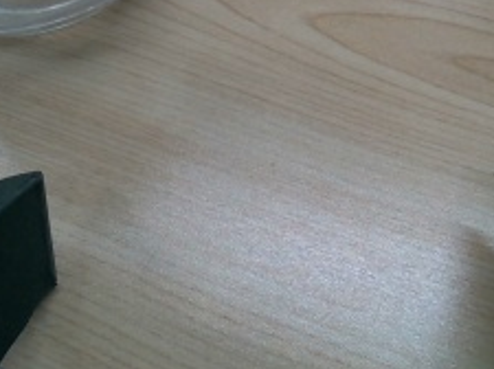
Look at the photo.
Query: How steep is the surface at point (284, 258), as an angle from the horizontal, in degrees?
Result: 0°
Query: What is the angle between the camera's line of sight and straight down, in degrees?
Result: 27°
